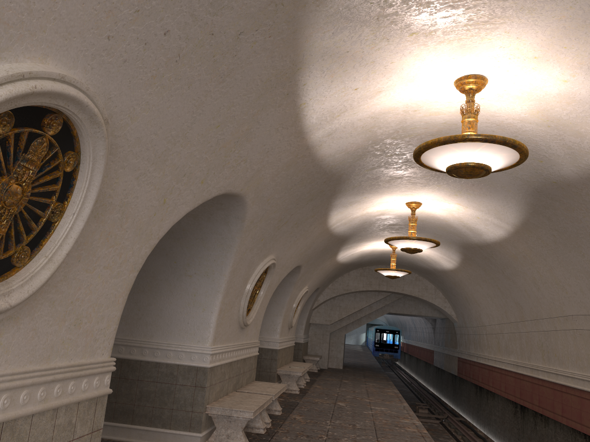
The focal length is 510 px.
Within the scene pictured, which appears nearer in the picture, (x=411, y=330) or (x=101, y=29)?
(x=101, y=29)

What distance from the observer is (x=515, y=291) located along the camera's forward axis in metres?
10.9

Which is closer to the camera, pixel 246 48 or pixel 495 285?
pixel 246 48

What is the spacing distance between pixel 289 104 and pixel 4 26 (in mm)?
2664

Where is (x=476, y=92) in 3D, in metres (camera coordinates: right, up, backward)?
(1.71, 1.21, -4.82)

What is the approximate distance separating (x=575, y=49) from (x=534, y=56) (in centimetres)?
32

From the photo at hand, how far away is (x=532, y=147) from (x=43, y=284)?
5.35 metres

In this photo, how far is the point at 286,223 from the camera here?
7526 millimetres

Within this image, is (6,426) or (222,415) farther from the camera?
(222,415)

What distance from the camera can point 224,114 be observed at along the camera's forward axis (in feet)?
12.5

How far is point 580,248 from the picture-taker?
7330 millimetres

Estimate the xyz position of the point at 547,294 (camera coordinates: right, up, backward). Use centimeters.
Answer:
(463, -135, -936)

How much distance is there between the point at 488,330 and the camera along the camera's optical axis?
14.3 m

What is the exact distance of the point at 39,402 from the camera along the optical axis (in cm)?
295

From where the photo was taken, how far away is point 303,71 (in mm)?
4006

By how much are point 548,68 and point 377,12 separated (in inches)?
70.6

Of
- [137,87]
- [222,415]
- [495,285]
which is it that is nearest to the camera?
[137,87]

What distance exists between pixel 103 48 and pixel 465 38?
9.66 feet

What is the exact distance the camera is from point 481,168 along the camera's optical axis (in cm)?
454

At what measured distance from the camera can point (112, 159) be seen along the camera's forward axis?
9.92 feet

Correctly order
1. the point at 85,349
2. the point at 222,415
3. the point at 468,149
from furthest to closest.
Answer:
the point at 222,415, the point at 468,149, the point at 85,349

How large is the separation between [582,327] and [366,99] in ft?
19.6

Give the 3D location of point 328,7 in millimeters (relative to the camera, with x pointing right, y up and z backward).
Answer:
(219, 1417, -3383)
